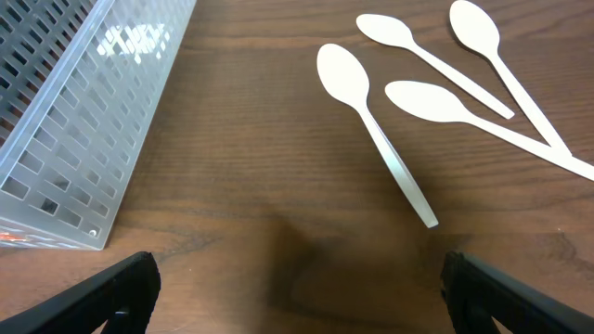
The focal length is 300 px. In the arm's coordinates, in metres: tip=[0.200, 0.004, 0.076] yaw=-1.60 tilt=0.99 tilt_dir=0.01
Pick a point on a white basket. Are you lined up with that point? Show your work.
White basket: at (89, 49)
Where the gripper would land if lowered vertically: (304, 310)
Gap right in the picture ≈ -0.123 m
Gap up in the picture ≈ 0.130 m
Picture right, in the arm's axes = (cos(yaw), sin(yaw)) = (cos(-1.60), sin(-1.60)) = (-0.029, -1.000)
Picture up, in the arm's axes = (-sin(yaw), cos(yaw)) = (1.000, -0.029)
Move = gap right × picture right + gap up × picture up = -0.123 × (-0.029, -1.000) + 0.130 × (1.000, -0.029) = (0.134, 0.119) m
New position = tip + move = (0.200, 0.004) + (0.134, 0.119) = (0.334, 0.123) m
Length of the move = √(0.134² + 0.119²) = 0.179 m
Lined up (within 0.02 m)? 0.179 ≥ 0.02, so no
